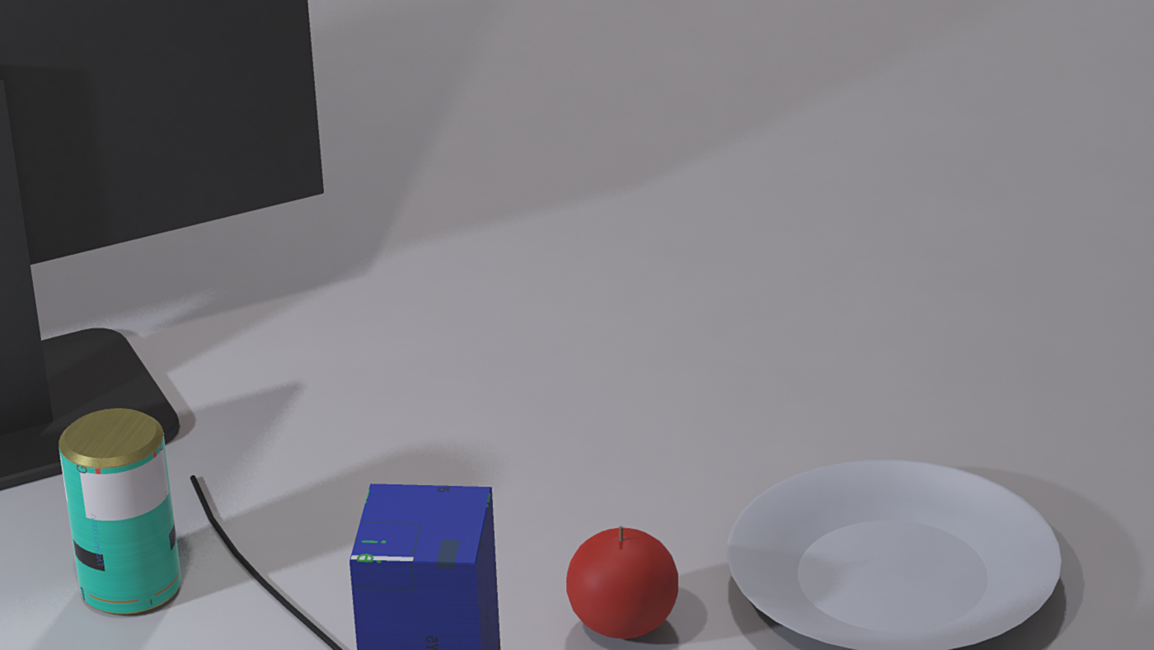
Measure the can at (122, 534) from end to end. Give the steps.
Real size ≈ 13.4 cm
Edge pixels: (107, 409), (132, 613)
Size in pixels = sqrt((132 - 107)^2 + (613 - 409)^2) = 206 px
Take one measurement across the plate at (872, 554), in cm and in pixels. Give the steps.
Real size ≈ 21.4 cm
Edge pixels: (727, 554), (1060, 554)
Size in pixels = 1060 - 727 = 333 px
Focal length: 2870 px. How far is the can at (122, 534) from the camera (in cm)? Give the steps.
Depth = focal length * real size / size in pixels = 2870 * 13.4 / 206 = 186.7 cm
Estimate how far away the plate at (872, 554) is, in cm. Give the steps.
Depth = focal length * real size / size in pixels = 2870 * 21.4 / 333 = 184.4 cm
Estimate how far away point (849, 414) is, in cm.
203.9
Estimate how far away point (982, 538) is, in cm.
189.2
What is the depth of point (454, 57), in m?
2.561
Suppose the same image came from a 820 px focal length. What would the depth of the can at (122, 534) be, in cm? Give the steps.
Depth = focal length * real size / size in pixels = 820 * 13.4 / 206 = 53.3 cm
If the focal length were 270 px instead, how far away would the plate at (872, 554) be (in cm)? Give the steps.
Depth = focal length * real size / size in pixels = 270 * 21.4 / 333 = 17.4 cm
